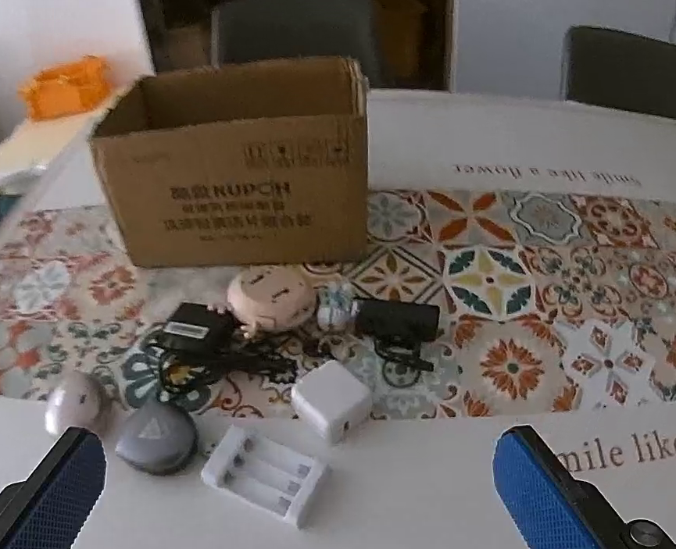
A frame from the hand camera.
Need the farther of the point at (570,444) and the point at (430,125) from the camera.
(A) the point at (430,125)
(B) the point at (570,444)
(A) the point at (430,125)

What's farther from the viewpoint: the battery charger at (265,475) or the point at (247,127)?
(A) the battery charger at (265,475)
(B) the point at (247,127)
(B) the point at (247,127)

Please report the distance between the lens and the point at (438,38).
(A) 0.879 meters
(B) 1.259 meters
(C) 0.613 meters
(B) 1.259 meters

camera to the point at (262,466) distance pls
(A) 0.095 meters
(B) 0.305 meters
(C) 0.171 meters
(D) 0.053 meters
(B) 0.305 meters

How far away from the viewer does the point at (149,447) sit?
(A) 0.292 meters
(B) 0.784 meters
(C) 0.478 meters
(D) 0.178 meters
(A) 0.292 meters

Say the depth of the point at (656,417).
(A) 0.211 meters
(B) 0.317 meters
(B) 0.317 meters

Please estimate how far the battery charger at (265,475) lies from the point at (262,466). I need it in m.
0.007 meters

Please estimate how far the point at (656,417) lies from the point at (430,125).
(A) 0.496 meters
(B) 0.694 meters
(A) 0.496 meters

